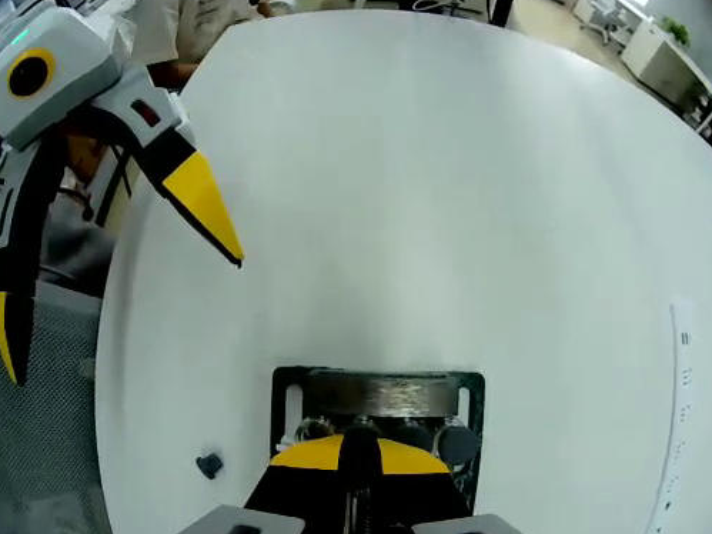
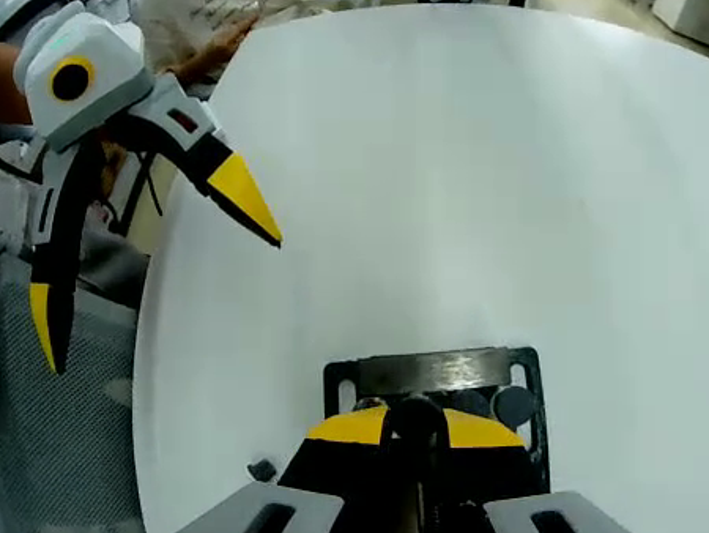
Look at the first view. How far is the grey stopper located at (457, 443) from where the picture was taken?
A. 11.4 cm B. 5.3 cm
A.

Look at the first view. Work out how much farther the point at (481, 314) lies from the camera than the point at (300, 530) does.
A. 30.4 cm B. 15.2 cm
B.

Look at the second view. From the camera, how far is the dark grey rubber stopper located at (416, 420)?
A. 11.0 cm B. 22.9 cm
A.

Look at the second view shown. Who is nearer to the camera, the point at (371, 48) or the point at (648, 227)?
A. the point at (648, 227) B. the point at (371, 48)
A.

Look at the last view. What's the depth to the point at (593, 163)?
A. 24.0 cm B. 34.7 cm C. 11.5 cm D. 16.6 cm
A.

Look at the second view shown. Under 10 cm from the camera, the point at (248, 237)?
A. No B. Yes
A.

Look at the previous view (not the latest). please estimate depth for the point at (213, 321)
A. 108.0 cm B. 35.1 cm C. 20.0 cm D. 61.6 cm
C.

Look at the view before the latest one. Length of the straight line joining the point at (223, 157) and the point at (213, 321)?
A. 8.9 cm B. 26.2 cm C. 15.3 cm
C.

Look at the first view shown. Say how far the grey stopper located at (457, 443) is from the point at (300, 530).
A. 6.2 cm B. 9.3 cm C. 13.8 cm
B.

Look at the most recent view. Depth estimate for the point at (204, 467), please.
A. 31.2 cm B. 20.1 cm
B.

